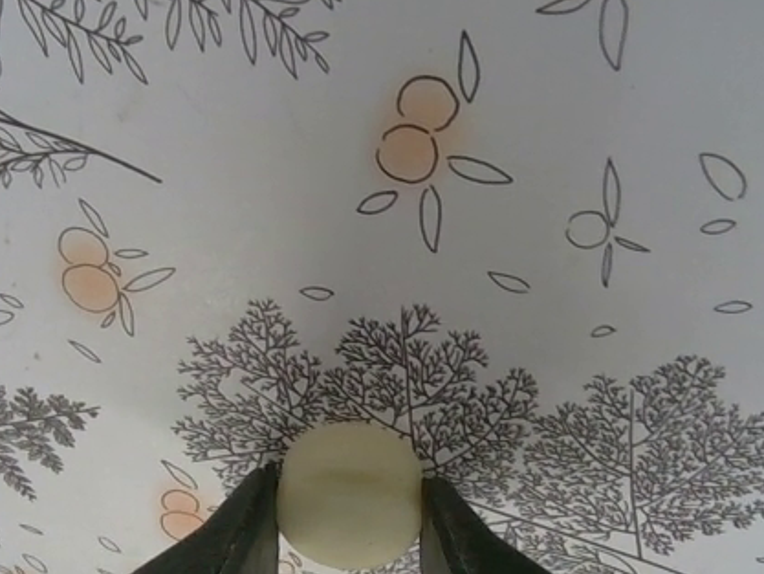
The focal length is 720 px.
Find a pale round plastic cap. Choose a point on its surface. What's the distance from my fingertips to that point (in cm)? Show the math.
Where the fingertips would meet: pixel (352, 488), depth: about 14.9 cm
Pale round plastic cap: pixel (349, 490), depth: about 13.5 cm
Ahead = object depth - fingertip depth = 13.5 - 14.9 = -1.4 cm
Right of the fingertips: about 0.0 cm
Down from the fingertips: about -0.1 cm
Total distance = sqrt(ahead^2 + right^2 + down^2) = sqrt((-1.4)^2 + 0.0^2 + (-0.1)^2) = 1.4 cm
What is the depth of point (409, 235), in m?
0.120
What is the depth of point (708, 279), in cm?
11.9
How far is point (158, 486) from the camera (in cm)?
15.7
